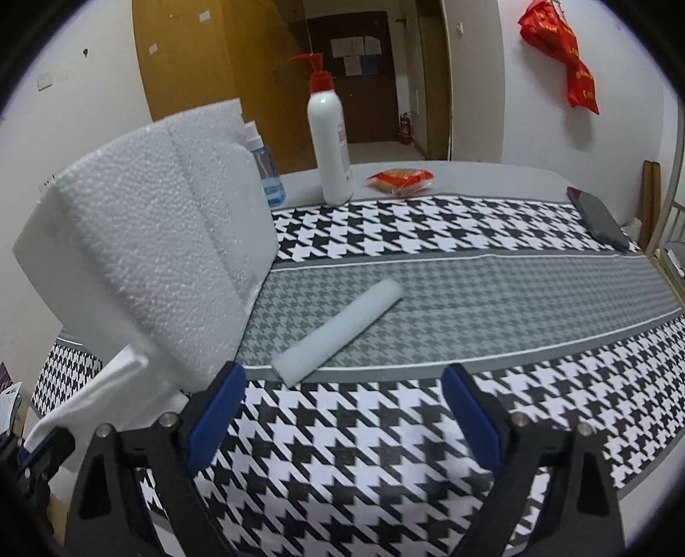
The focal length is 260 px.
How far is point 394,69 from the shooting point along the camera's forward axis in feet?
8.185

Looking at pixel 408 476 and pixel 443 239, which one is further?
pixel 443 239

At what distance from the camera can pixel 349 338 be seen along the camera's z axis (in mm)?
172

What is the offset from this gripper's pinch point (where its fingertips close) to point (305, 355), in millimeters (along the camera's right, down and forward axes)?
(-24, 4, 31)

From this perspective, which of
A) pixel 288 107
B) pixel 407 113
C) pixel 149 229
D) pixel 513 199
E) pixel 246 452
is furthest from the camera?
pixel 407 113

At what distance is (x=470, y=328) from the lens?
17.0 centimetres

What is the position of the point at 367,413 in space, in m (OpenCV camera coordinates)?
(0.014, 0.070, 0.140)

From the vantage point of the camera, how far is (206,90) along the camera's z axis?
908 mm

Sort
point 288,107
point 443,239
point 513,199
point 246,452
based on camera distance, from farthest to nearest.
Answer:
point 288,107 > point 513,199 > point 443,239 > point 246,452

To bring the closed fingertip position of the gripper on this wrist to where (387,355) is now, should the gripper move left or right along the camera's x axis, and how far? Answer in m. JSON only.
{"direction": "right", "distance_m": 0.028}

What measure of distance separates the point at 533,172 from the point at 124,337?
0.614 m

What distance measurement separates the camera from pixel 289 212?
330 millimetres

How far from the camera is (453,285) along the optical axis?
7.90 inches

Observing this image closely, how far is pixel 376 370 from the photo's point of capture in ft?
0.524

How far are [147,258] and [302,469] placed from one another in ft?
0.444

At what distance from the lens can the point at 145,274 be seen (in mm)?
97

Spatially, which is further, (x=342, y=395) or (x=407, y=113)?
(x=407, y=113)

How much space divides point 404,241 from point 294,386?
171 millimetres

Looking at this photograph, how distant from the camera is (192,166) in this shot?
125 millimetres

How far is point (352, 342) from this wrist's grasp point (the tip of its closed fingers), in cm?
4.9

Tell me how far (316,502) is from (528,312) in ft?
0.643

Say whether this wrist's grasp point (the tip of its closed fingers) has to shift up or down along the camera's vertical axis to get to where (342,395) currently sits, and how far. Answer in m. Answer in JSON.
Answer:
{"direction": "down", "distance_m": 0.026}

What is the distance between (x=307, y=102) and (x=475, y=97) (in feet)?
6.232

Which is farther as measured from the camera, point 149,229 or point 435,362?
point 435,362

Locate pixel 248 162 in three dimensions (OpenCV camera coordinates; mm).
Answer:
(-81, -110, 194)

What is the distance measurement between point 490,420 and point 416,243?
0.203m

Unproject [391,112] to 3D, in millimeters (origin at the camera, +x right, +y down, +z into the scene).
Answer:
(662, -2477, 2974)
